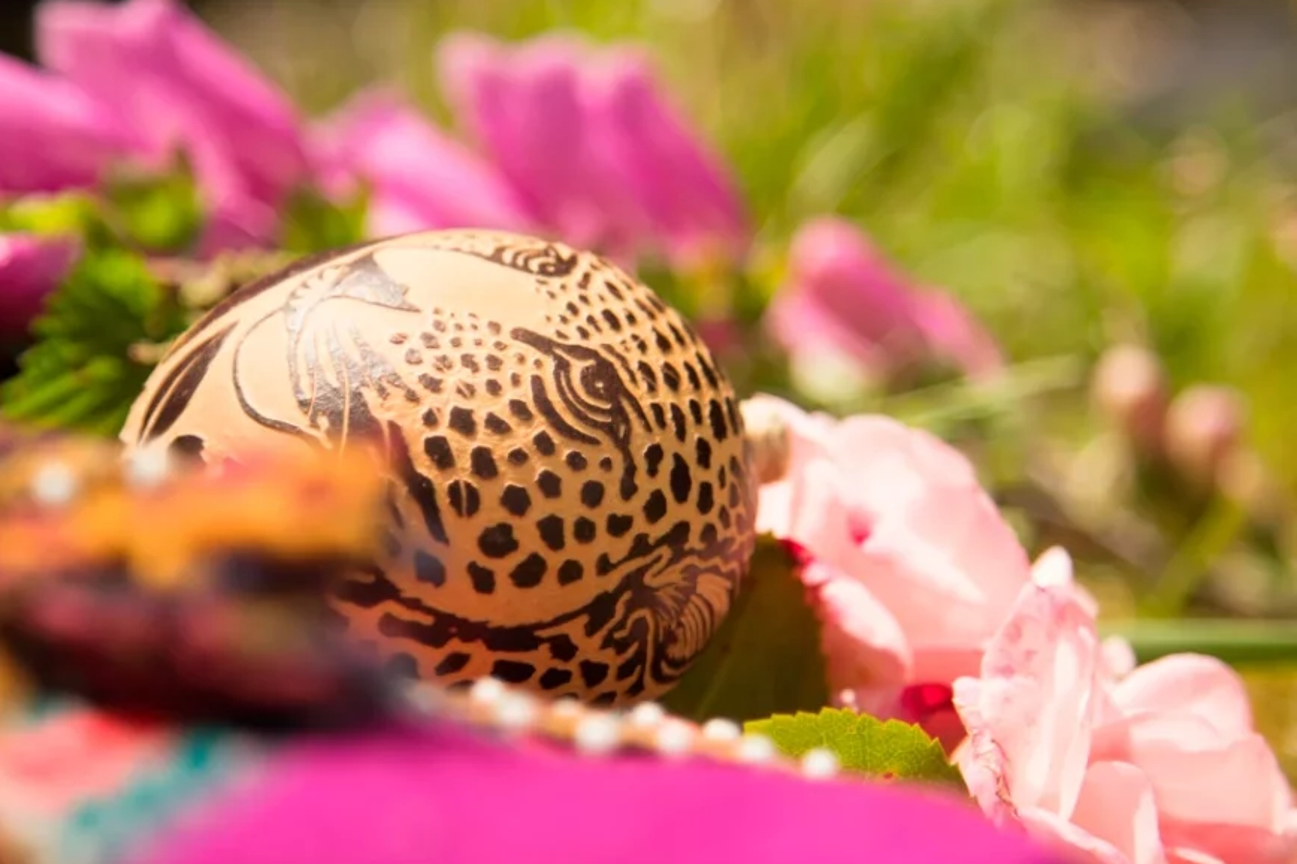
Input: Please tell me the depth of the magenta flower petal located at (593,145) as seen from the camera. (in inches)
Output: 23.6
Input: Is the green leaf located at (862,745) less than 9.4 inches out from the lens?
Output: No.
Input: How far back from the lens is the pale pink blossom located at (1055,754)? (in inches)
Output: 16.6
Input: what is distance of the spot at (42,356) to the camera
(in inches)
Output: 18.9
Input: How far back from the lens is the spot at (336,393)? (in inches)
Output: 16.9
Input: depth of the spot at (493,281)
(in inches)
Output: 17.5
